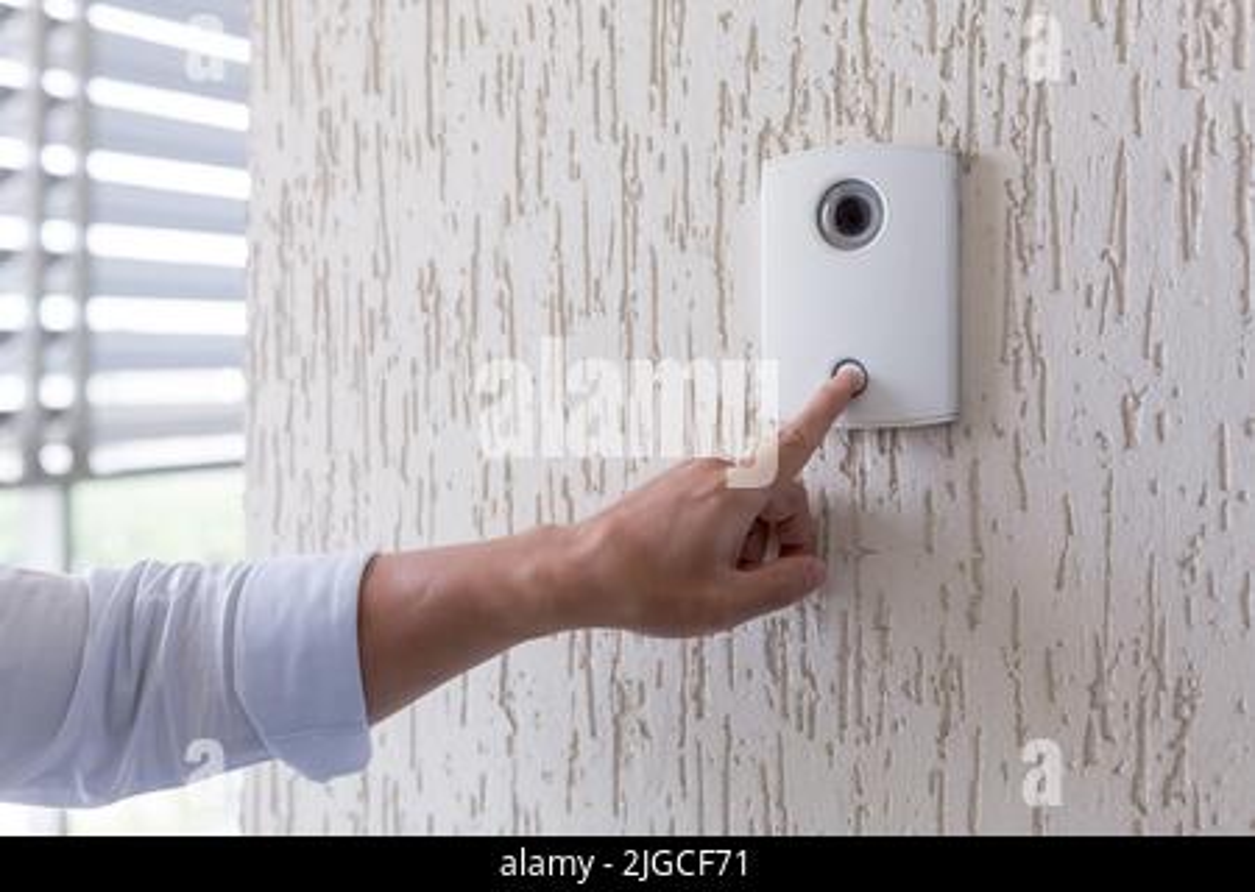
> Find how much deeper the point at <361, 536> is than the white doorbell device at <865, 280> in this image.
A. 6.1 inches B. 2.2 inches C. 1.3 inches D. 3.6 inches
A
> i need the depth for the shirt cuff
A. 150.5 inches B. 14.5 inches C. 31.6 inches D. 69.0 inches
C
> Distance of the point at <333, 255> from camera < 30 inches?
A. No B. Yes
A
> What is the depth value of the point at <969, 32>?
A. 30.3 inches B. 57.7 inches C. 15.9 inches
A
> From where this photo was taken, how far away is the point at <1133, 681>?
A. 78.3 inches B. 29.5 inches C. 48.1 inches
B
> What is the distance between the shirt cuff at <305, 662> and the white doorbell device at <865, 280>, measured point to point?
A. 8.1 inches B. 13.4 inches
B
